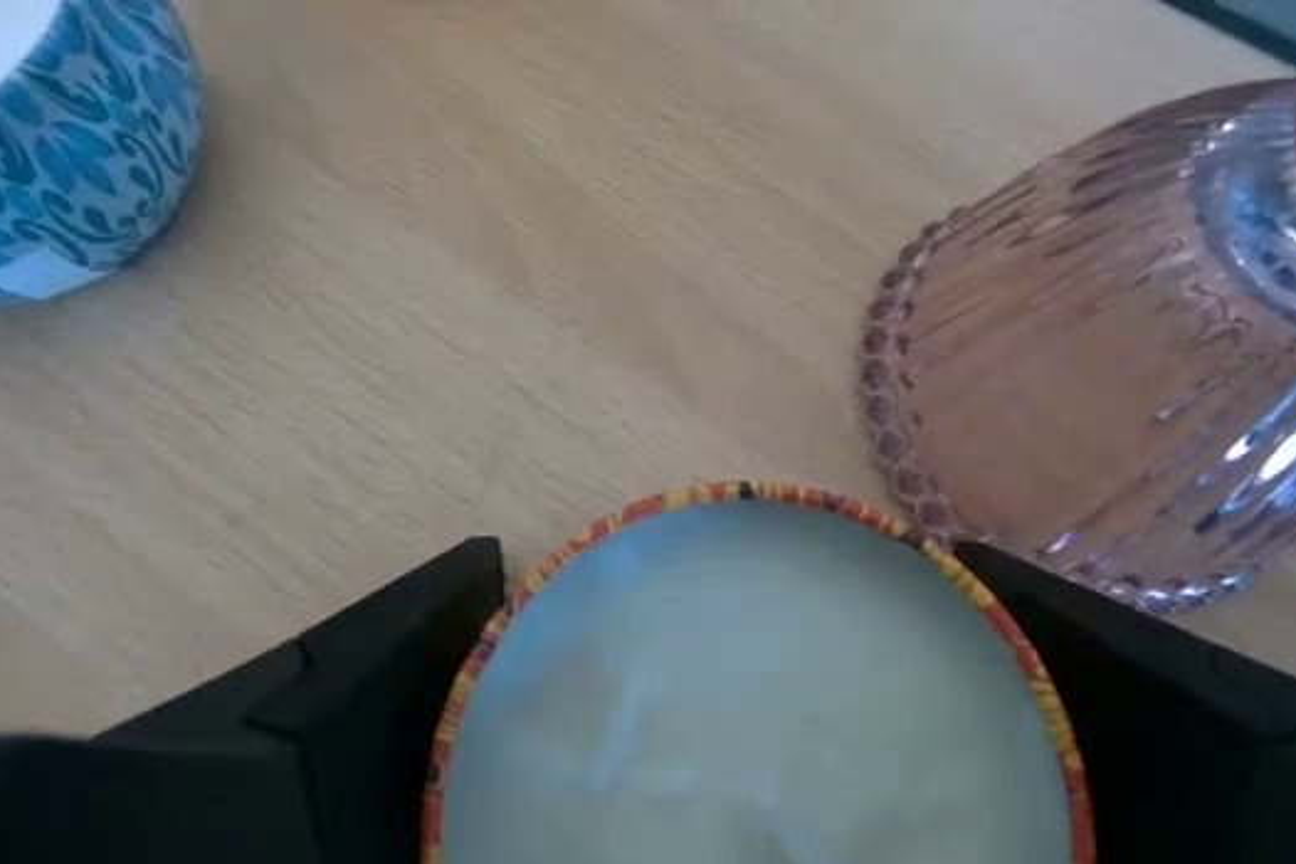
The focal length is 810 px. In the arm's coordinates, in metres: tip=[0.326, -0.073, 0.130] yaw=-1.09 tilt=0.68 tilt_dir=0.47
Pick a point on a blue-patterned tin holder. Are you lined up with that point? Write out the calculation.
Blue-patterned tin holder: pixel (20, 124)
Spot straight below the gripper: (737, 579)
Gap right in the image ~ -0.088 m
Gap up in the image ~ 0.048 m
Image right, in the arm's axes = (cos(yaw), sin(yaw)) = (cos(-1.09), sin(-1.09)) = (0.462, -0.887)
Image up, in the arm's axes = (-sin(yaw), cos(yaw)) = (0.887, 0.462)
Move = gap right * image right + gap up * image up = -0.088 * (0.462, -0.887) + 0.048 * (0.887, 0.462) = (0.002, 0.100) m
Goal = tip + move = (0.326, -0.073) + (0.002, 0.100) = (0.328, 0.027) m
Distance to move = sqrt(0.002**2 + 0.100**2) = 0.100 m
Lined up (within 0.02 m)? 0.100 >= 0.02, so no
